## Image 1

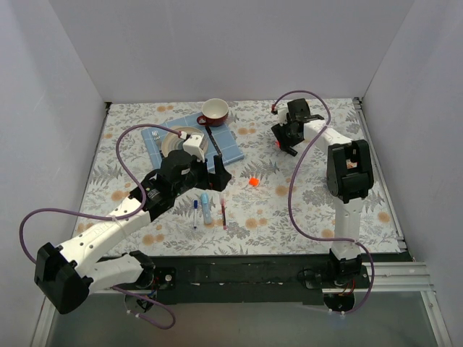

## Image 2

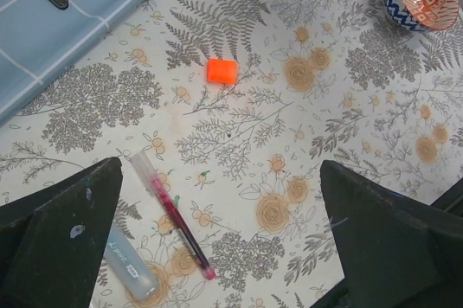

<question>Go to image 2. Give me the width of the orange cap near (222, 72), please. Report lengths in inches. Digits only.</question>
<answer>1.4</answer>
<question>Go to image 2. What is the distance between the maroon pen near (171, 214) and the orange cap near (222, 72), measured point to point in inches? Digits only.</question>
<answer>6.2</answer>
